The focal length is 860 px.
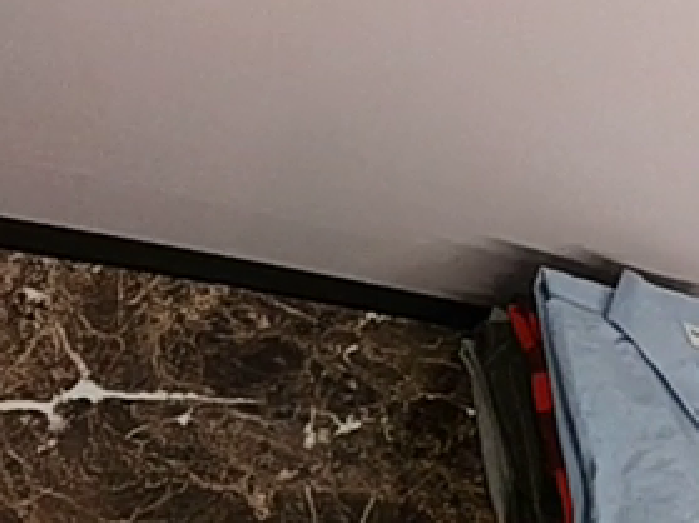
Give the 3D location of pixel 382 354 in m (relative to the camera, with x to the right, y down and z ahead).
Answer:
(0.022, 0.061, 0.566)

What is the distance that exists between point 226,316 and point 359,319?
0.308 ft

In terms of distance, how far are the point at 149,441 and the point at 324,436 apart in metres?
0.109

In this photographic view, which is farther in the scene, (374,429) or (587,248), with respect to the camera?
(587,248)

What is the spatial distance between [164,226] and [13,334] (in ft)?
0.409

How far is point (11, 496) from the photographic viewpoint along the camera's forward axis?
1.347ft

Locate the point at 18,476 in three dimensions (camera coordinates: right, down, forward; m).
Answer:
(-0.175, 0.106, 0.418)

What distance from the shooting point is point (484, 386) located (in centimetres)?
56.6

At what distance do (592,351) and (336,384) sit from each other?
0.160 meters

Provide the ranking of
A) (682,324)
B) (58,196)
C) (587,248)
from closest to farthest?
(58,196)
(682,324)
(587,248)

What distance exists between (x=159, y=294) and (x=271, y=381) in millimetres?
87

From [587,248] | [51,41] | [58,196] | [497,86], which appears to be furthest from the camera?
[587,248]

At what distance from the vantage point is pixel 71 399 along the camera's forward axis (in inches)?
17.97

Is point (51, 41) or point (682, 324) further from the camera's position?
point (682, 324)

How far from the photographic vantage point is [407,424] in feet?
1.777

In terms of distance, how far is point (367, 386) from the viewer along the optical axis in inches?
21.50

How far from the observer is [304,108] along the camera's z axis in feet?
1.552

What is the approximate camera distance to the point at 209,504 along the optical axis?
455 mm

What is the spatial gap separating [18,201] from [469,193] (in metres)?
0.283

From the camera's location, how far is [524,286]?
0.637m

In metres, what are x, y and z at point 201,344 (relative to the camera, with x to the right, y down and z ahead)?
(-0.089, 0.048, 0.512)

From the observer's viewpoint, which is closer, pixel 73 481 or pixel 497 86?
pixel 73 481

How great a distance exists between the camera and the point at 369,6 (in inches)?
16.51
